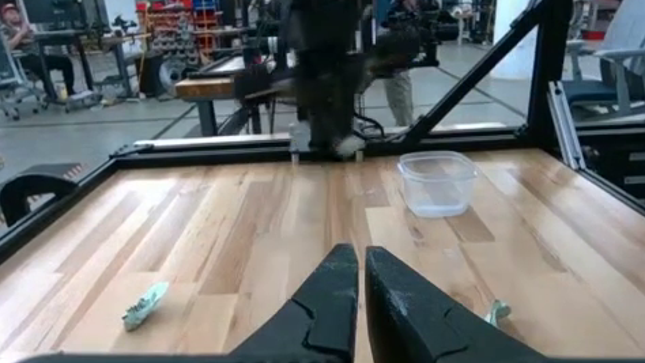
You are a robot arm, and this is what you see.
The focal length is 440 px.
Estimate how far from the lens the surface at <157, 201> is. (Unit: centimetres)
I'd say 62.0 cm.

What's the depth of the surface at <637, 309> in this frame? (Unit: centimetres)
Approximately 35.1 cm.

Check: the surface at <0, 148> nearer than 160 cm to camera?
no

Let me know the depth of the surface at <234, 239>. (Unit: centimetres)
Maybe 50.4 cm.

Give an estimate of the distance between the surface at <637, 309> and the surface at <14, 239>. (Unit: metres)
Somewhere around 0.639 m.

